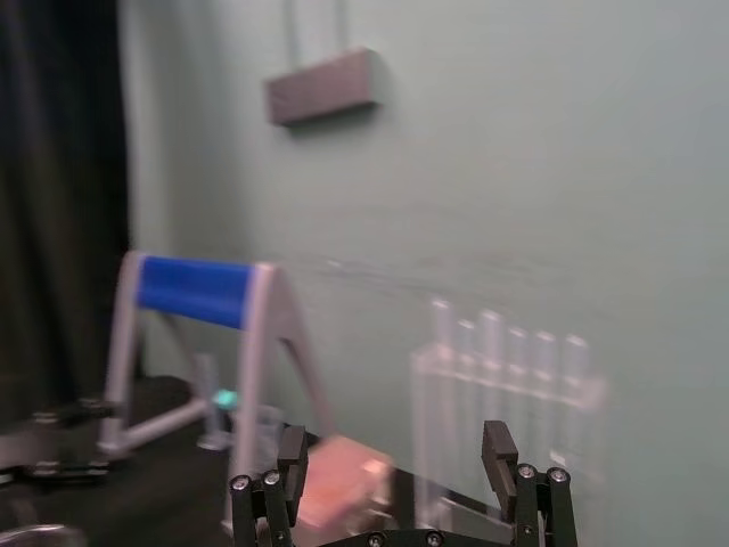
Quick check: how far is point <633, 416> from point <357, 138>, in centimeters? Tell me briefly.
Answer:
Roughly 63.3 centimeters in a straight line.
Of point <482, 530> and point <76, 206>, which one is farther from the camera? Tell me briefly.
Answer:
That's point <76, 206>.
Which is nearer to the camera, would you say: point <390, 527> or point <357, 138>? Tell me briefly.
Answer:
Point <390, 527> is nearer the lens.
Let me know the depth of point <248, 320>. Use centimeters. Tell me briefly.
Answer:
It's roughly 46.1 centimeters from the lens.
